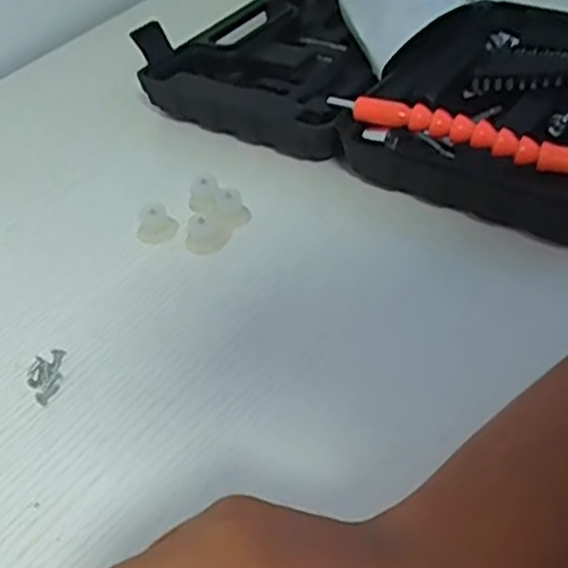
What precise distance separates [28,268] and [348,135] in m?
0.206

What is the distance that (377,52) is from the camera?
0.506 metres

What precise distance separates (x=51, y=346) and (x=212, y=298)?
87 millimetres

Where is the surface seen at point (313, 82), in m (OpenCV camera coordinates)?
(0.022, -0.145, 0.534)

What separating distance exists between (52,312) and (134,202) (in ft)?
0.320

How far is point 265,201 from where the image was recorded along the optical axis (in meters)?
0.453

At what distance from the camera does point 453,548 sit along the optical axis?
19.4 cm

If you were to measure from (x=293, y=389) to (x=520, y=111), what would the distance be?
0.874 feet

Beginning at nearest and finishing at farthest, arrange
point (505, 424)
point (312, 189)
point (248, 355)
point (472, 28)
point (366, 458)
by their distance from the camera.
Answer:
1. point (505, 424)
2. point (366, 458)
3. point (248, 355)
4. point (312, 189)
5. point (472, 28)

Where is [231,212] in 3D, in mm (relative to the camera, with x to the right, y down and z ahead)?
(-31, -42, 439)

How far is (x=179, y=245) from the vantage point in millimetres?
430

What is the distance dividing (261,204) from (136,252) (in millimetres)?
81

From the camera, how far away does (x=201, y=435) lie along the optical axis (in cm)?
33.3

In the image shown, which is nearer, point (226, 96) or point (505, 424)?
point (505, 424)

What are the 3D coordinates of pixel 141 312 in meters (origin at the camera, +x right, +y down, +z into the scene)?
(-0.077, 0.016, 0.398)

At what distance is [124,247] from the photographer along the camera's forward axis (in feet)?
1.439

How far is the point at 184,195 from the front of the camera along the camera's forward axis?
46.3cm

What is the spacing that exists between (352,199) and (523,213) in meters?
0.108

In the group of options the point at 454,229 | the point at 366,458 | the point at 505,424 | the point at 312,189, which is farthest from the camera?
the point at 312,189

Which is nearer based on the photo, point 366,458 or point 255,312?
point 366,458

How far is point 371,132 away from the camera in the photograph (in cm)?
44.8

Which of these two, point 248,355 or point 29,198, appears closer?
point 248,355

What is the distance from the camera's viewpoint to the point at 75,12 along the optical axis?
1101 mm
